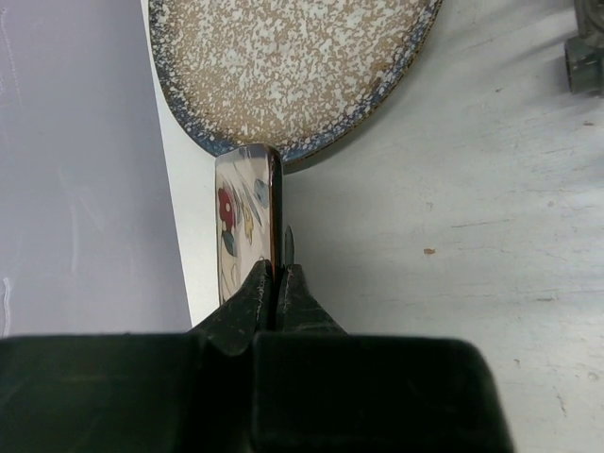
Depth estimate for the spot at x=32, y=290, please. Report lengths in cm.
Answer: 30.7
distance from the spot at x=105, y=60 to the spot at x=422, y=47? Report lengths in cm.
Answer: 33.1
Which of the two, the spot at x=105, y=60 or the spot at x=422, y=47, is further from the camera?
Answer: spot at x=105, y=60
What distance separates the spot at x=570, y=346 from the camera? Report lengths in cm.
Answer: 19.9
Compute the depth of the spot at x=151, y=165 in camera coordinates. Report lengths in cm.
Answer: 41.4
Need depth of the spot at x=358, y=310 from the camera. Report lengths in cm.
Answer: 27.2
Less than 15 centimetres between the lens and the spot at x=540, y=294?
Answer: No
